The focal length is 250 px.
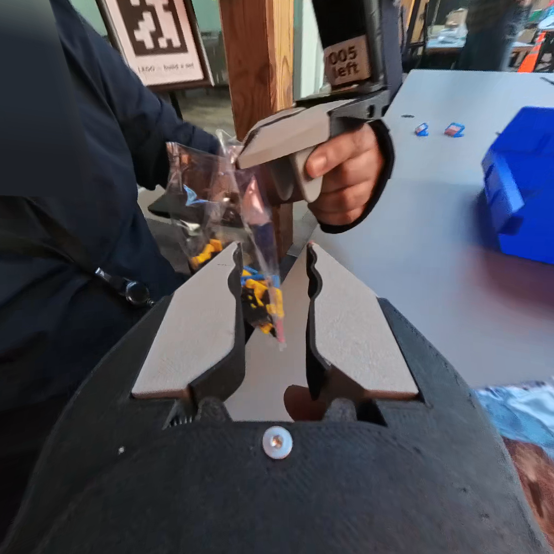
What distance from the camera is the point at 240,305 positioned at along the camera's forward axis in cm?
9.1

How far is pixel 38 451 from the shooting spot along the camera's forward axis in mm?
241

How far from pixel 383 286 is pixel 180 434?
24.0 cm

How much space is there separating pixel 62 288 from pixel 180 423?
24.5 centimetres

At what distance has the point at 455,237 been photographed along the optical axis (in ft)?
1.000

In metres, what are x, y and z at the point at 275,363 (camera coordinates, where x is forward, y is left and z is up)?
(0.202, 0.001, -0.068)

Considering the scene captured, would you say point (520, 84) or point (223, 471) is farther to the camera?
point (520, 84)

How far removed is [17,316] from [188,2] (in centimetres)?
94.7

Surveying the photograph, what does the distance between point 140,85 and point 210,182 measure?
288mm

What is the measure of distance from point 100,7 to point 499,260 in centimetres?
102.7

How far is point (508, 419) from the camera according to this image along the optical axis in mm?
167

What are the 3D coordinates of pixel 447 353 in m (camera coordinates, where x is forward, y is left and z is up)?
(0.203, -0.136, -0.061)

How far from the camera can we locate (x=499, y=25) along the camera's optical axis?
1606 millimetres

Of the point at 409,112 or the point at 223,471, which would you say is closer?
the point at 223,471

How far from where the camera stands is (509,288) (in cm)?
24.8

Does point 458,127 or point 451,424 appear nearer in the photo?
point 451,424

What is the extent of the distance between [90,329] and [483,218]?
1.566 feet

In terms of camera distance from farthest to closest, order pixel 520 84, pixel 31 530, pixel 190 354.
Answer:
pixel 520 84 → pixel 190 354 → pixel 31 530

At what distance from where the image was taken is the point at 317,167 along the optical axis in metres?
0.169

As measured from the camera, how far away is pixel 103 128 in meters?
0.265

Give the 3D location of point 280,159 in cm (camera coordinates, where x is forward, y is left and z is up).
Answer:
(18.7, -0.3, 8.9)

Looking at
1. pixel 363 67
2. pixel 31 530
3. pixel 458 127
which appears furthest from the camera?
pixel 458 127

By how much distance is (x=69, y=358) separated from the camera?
229 mm
